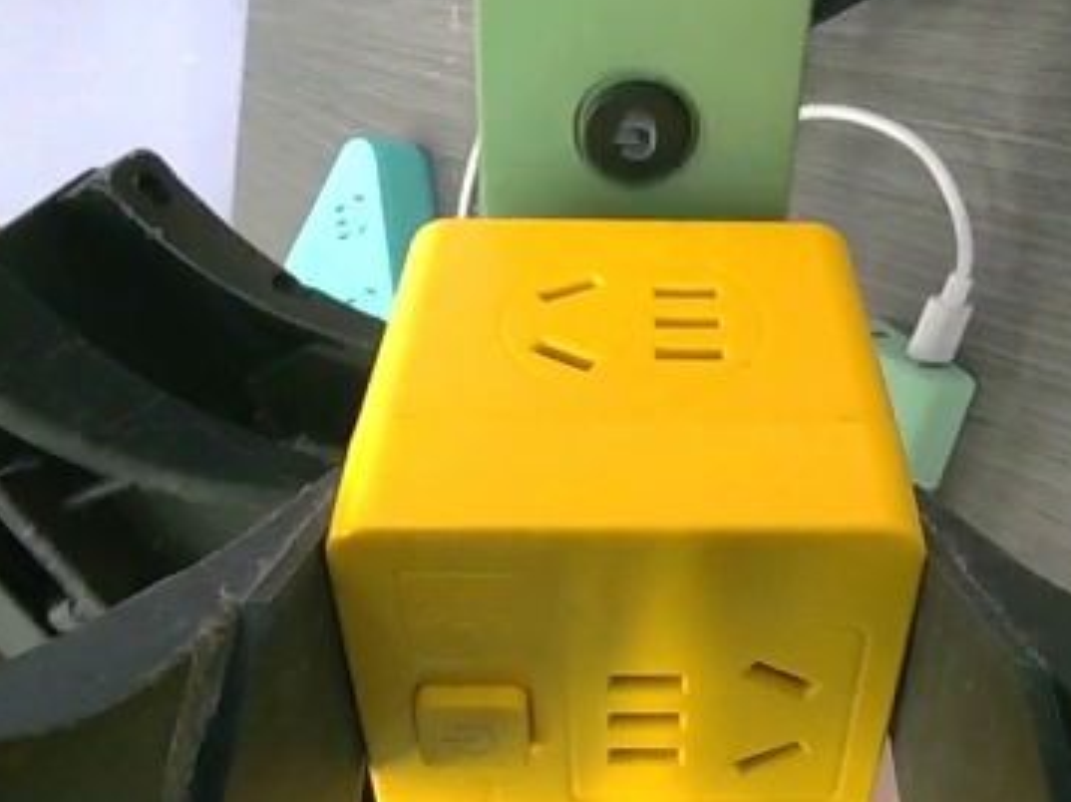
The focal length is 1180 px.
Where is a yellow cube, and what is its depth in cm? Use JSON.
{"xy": [626, 537], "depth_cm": 11.0}
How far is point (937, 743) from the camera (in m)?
0.112
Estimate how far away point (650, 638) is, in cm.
11.6
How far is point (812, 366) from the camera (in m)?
0.131
